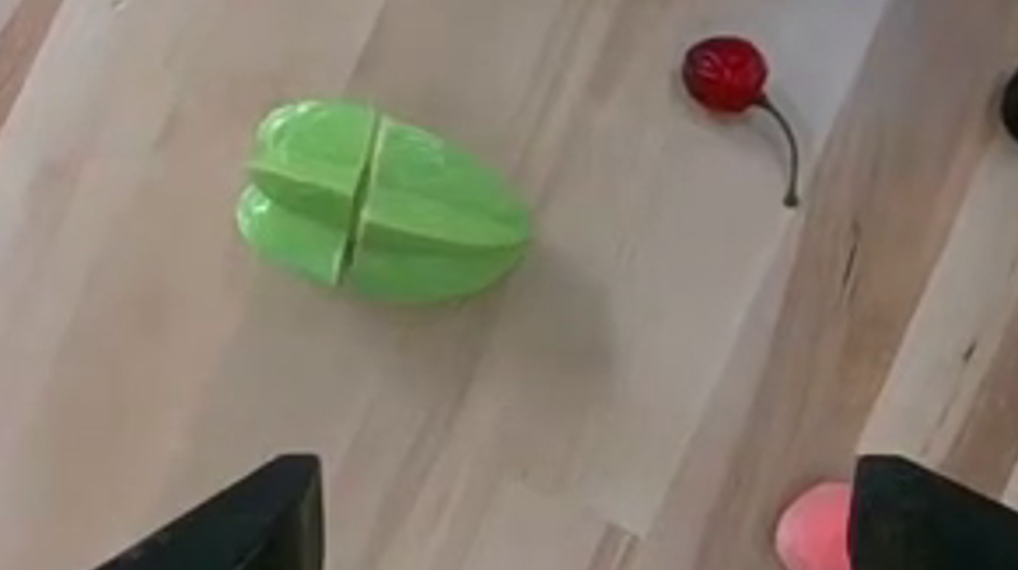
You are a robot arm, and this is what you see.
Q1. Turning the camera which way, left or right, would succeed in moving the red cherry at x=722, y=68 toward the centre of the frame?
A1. Right

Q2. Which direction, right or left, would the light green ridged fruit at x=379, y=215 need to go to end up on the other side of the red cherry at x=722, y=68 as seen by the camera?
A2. Right

